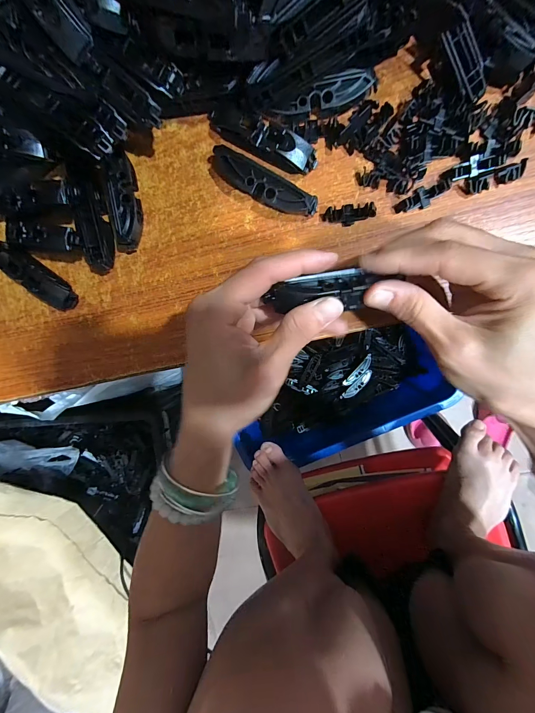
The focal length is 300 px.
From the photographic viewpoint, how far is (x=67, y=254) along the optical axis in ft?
0.796

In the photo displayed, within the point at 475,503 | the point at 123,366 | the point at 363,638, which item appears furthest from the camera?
the point at 475,503

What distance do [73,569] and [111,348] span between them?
619 mm

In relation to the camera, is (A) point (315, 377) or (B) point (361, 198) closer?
(B) point (361, 198)

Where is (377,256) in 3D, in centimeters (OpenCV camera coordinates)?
(5.8, -5.2, 15.8)

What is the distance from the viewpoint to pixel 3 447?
1.975ft

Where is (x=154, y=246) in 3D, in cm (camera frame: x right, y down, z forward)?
(-8.8, -8.5, 23.5)

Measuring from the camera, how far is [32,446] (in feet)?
2.110

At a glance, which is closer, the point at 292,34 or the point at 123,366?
the point at 292,34

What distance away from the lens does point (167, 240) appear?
23.3 centimetres

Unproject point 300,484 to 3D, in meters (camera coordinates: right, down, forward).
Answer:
(0.048, 0.186, 0.437)

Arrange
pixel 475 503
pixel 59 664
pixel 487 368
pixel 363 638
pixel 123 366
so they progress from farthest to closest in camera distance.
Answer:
1. pixel 59 664
2. pixel 475 503
3. pixel 123 366
4. pixel 363 638
5. pixel 487 368

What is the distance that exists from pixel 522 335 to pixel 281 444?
55.9cm

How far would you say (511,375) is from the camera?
14.7 centimetres

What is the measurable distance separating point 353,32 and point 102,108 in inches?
6.12

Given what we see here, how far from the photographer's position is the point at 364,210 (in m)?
0.207

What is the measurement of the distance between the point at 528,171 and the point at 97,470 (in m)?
0.807

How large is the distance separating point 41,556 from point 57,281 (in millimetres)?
637

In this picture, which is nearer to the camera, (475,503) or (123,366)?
(123,366)

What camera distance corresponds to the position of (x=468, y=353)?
5.88 inches

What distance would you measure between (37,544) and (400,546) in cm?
67.3

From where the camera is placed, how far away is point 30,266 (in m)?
0.235

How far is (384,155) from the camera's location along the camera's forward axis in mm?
202
